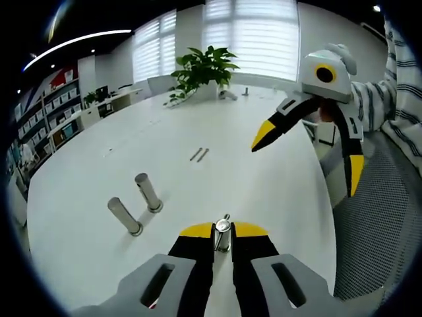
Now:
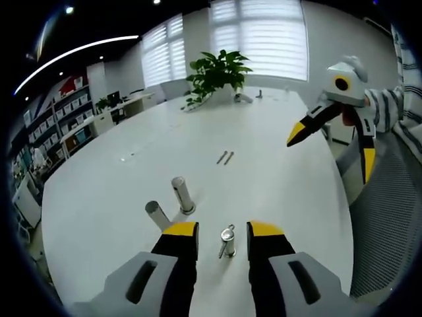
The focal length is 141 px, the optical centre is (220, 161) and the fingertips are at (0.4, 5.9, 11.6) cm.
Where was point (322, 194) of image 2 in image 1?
[303, 197]
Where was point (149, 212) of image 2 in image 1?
[111, 209]
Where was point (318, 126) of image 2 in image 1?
[290, 125]
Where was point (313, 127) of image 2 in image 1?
[285, 126]
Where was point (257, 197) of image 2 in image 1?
[229, 197]
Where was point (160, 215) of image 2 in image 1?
[123, 213]
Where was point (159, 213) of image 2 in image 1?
[121, 210]
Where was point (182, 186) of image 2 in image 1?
[146, 183]
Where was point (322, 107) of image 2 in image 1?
[297, 102]
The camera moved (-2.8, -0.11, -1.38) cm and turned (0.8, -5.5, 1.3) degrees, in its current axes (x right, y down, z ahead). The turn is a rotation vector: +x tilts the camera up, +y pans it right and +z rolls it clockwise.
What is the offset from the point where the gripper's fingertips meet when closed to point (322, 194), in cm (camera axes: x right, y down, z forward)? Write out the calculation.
Same point in image 1: (303, 197)
Lens distortion: too large to triangulate
Estimated depth: about 21.7 cm
Right of the camera: about 20.1 cm
Down from the camera: about 6.4 cm
From the fingertips = (right, down, depth) - fingertips = (20.1, 6.4, 21.7) - (0.4, 5.9, 11.6) = (19.7, 0.5, 10.1) cm
Would the fingertips close on that exact spot? no
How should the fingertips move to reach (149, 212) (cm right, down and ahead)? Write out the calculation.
Same point in image 1: (111, 209)
Lens distortion: too large to triangulate
Estimated depth: about 14.6 cm
Right of the camera: about -8.6 cm
Down from the camera: about 6.1 cm
From the fingertips = (right, down, depth) - fingertips = (-8.6, 6.1, 14.6) - (0.4, 5.9, 11.6) = (-9.0, 0.2, 3.0) cm
Would the fingertips close on that exact spot? no
